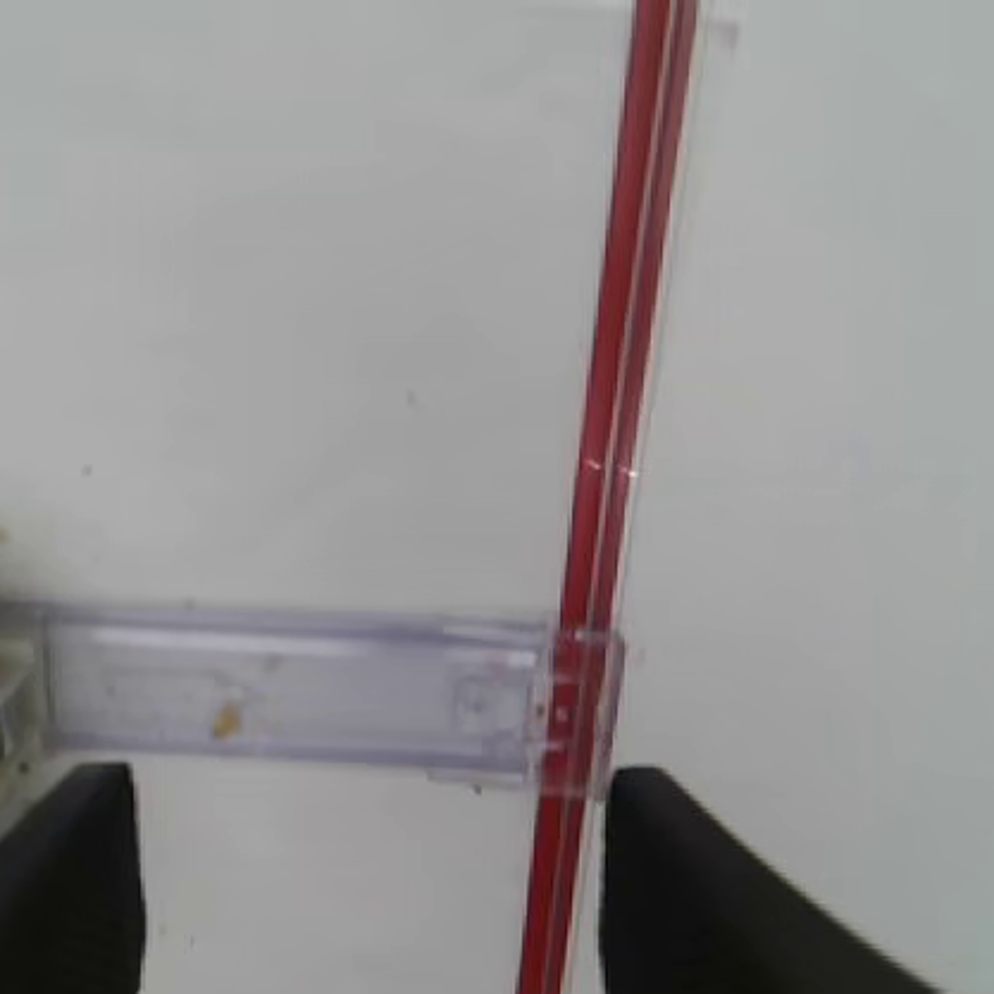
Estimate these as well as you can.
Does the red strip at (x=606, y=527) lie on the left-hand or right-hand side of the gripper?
right
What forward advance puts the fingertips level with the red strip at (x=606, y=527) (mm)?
about 111 millimeters
